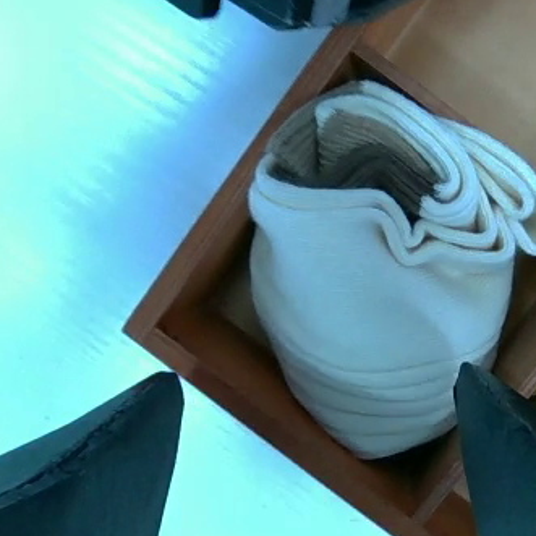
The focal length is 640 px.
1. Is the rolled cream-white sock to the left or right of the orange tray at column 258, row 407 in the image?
right
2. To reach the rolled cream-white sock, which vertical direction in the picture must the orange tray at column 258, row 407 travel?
up
